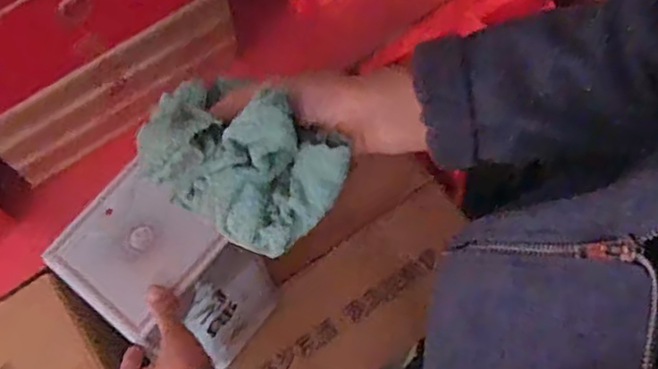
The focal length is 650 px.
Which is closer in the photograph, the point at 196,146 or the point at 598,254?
the point at 598,254

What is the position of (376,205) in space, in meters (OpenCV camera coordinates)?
(0.061, 0.028, 0.840)

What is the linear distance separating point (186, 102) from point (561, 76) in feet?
0.763

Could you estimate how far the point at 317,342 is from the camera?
2.661 feet

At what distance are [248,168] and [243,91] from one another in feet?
0.167

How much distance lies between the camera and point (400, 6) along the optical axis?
100.1 centimetres

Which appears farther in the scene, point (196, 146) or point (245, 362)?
point (245, 362)

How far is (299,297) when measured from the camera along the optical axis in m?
0.825

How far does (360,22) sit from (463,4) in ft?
0.547

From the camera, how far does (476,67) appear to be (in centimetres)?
40.5

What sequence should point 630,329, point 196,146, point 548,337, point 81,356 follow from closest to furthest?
point 630,329, point 548,337, point 196,146, point 81,356

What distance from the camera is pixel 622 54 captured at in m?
0.379

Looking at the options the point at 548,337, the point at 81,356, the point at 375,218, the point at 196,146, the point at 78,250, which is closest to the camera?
the point at 548,337

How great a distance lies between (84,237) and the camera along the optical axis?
0.566m

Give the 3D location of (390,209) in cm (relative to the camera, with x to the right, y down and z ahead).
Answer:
(7.8, 3.2, 84.1)

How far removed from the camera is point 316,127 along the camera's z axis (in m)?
0.433

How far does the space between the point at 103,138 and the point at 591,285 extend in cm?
69.6

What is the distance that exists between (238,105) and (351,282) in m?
0.462

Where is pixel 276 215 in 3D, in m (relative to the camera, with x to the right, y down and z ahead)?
(-0.035, 0.021, 0.426)

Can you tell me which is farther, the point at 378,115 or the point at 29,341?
the point at 29,341

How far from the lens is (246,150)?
410mm

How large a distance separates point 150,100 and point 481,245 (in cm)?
59.7

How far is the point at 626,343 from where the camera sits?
0.248m
